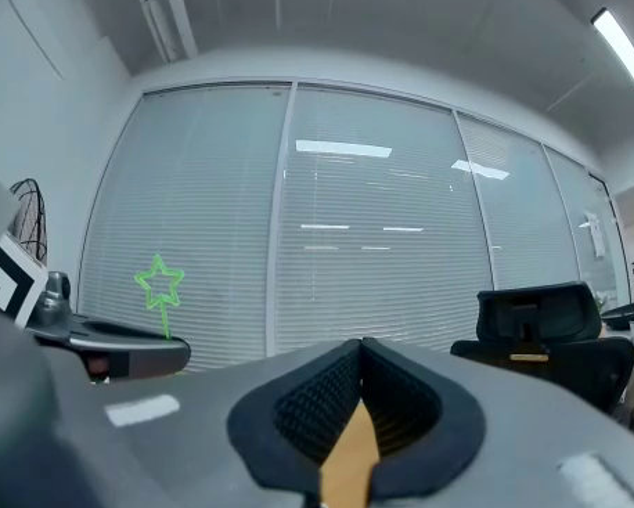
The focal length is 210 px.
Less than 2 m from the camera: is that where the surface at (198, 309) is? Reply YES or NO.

YES.

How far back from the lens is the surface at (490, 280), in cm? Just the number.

88.0

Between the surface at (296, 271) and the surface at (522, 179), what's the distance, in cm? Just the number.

171.1

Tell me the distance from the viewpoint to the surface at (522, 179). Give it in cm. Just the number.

103.3

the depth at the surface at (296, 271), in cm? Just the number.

87.9

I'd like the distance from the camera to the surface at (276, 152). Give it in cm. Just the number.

98.7

